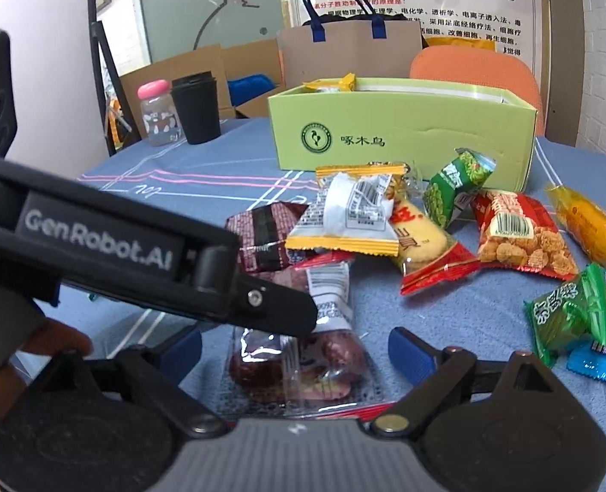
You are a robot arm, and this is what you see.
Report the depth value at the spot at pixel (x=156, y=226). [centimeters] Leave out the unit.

5.9

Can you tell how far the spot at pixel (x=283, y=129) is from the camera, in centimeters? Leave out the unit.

34.0

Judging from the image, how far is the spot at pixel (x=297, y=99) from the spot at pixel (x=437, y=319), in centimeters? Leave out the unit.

25.7

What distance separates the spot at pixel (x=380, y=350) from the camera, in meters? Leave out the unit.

0.156

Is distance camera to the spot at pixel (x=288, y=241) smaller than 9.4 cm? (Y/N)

N

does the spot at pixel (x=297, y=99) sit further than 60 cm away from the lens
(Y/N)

N

